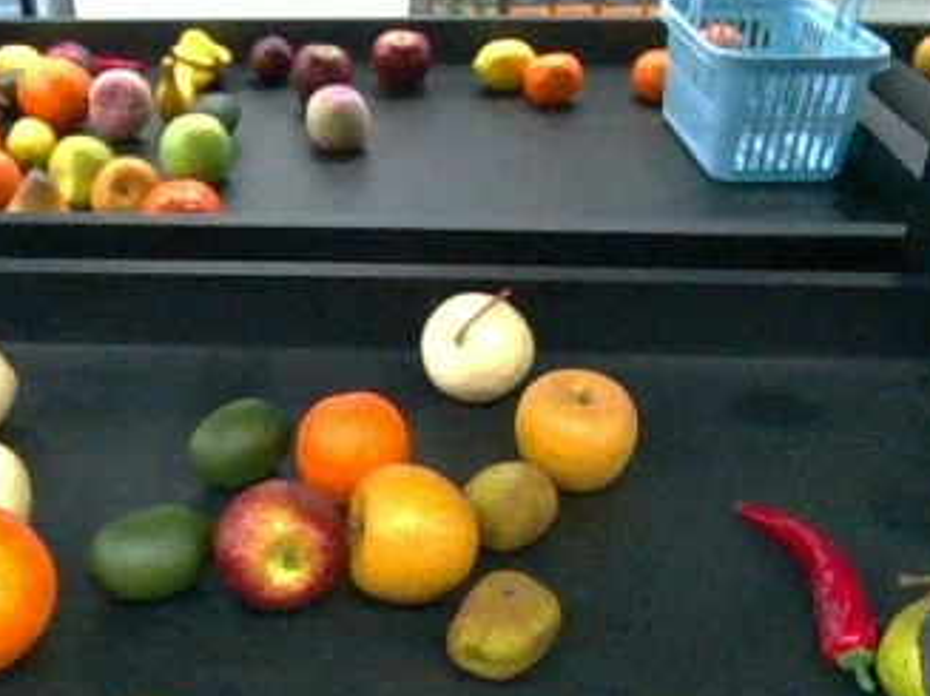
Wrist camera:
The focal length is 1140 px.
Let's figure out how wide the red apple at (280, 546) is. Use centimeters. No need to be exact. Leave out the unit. 8
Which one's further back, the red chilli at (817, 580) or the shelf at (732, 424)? shelf
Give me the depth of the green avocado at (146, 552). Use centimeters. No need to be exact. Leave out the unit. 69
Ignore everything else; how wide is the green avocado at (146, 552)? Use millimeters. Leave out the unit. 73
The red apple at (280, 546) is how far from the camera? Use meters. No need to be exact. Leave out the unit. 0.67
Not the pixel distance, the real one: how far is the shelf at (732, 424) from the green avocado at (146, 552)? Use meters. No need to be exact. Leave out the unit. 0.47
